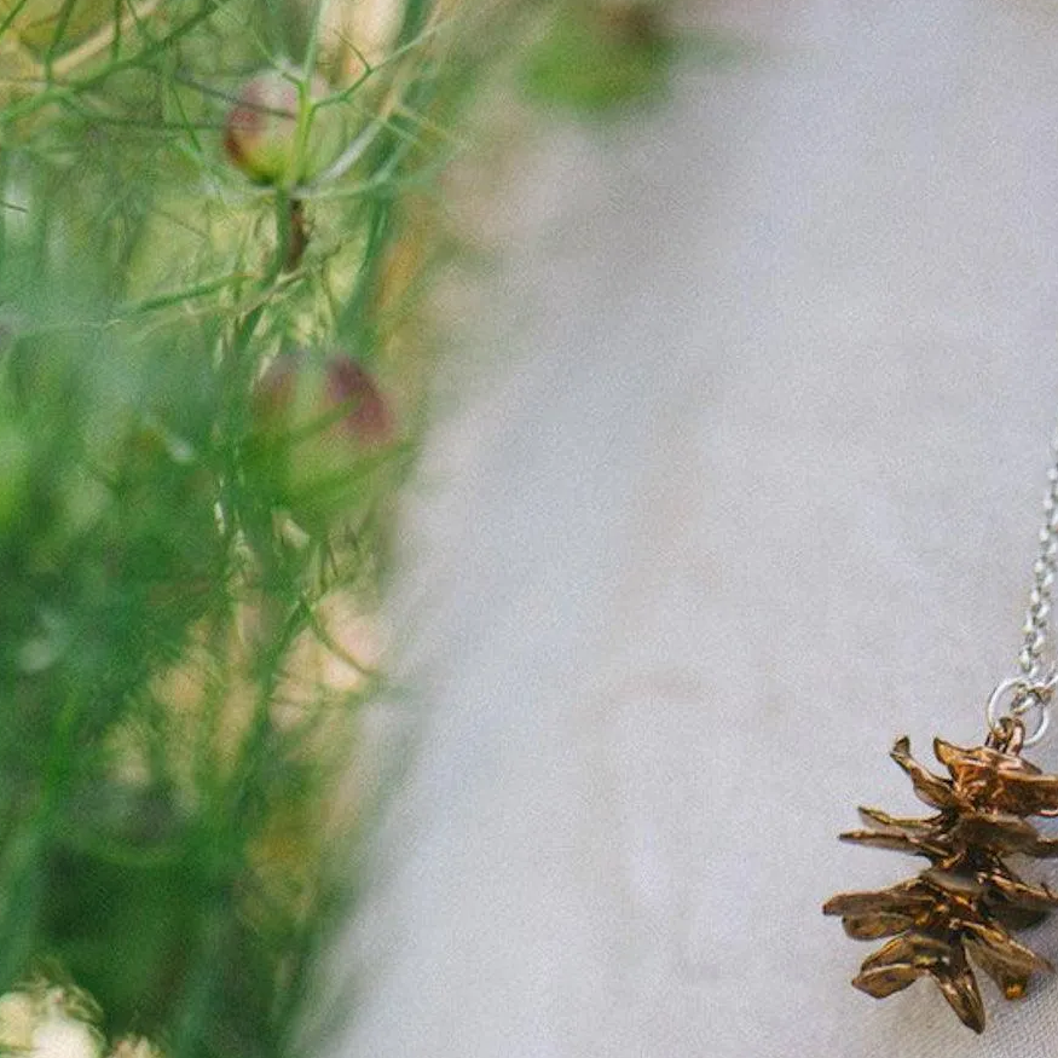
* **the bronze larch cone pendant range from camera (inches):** 9.2
